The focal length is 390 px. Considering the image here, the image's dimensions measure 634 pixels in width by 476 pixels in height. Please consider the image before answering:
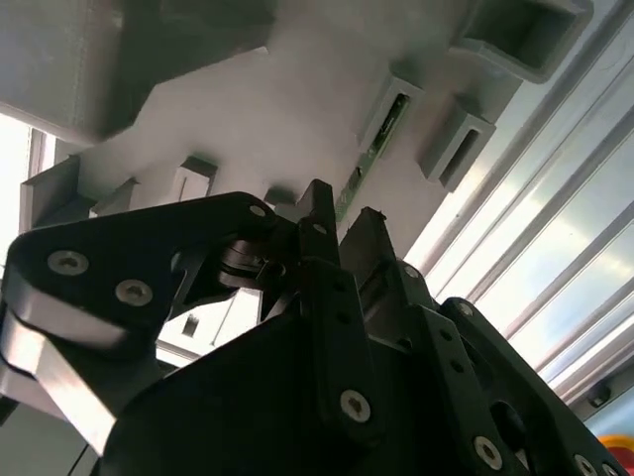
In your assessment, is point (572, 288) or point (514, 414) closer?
point (514, 414)

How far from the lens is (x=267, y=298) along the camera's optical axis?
11.7 cm

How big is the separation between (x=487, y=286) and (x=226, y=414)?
0.226m

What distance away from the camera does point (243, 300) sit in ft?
0.893

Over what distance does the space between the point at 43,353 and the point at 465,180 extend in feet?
0.665

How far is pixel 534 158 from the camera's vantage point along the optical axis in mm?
206

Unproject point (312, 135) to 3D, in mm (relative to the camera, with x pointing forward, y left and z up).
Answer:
(201, 2, 51)

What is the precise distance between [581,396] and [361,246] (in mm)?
259

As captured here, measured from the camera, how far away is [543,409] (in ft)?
0.295

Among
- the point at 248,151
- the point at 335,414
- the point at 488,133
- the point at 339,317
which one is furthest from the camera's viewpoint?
the point at 248,151

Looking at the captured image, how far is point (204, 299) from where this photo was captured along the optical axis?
0.105 metres

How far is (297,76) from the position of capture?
0.615 ft

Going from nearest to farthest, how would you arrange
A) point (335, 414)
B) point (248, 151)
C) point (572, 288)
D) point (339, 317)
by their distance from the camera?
point (335, 414), point (339, 317), point (248, 151), point (572, 288)

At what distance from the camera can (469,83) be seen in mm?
184

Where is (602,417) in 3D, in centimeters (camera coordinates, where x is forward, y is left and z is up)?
(26.2, -19.4, -12.4)

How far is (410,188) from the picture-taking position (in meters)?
0.212

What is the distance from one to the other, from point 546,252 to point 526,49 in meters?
0.125

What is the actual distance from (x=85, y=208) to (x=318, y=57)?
157 mm

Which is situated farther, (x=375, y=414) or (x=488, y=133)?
(x=488, y=133)

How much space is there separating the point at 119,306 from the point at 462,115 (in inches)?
6.33

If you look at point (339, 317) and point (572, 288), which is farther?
point (572, 288)

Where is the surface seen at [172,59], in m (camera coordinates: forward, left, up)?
(0.080, 0.029, 0.036)

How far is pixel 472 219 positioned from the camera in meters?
0.227
